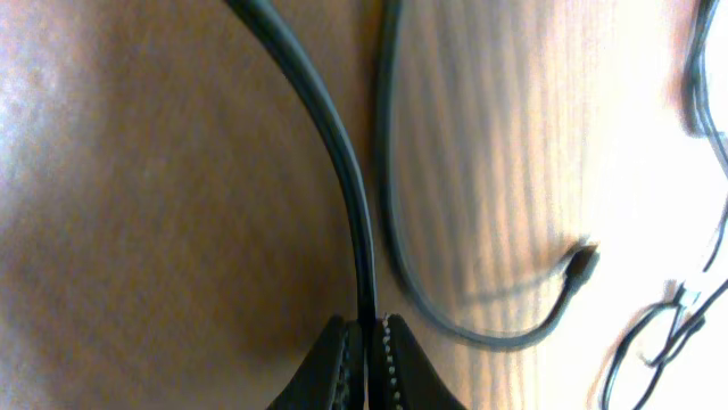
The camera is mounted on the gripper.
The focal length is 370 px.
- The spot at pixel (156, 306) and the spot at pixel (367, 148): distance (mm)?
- Approx. 55 mm.
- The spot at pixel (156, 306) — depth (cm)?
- Approx. 7.1 cm.
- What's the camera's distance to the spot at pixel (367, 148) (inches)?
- Approx. 3.5 in.
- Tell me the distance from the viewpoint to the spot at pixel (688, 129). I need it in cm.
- Approx. 23.0 cm.
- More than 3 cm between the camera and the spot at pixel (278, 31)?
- Yes.
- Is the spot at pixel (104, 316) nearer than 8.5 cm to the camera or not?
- Yes.
